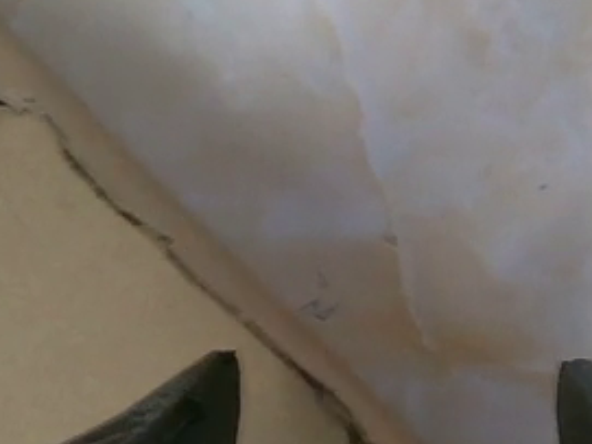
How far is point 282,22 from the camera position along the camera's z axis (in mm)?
160

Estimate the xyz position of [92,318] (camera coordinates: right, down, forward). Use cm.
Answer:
(-3.9, 1.9, 17.4)

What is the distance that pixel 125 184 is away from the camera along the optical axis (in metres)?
0.167

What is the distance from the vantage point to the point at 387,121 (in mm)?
162

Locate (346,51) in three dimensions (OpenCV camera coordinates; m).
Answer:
(0.010, -0.031, 0.160)

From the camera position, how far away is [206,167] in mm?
166

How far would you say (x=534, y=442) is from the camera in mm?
174

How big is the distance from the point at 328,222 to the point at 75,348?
57 mm

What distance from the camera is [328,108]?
16.2cm

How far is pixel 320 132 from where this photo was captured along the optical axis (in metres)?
0.163

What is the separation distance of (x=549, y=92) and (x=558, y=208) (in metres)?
0.023

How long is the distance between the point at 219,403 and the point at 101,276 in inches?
2.08

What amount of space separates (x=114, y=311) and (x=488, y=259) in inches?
2.92

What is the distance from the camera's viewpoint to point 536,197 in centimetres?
16.3

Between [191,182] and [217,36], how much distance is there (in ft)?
0.091

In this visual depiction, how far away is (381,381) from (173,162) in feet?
0.196

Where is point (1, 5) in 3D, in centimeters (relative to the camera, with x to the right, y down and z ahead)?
(-5.2, -3.9, 16.3)

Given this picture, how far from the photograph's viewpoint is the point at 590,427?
0.365 ft
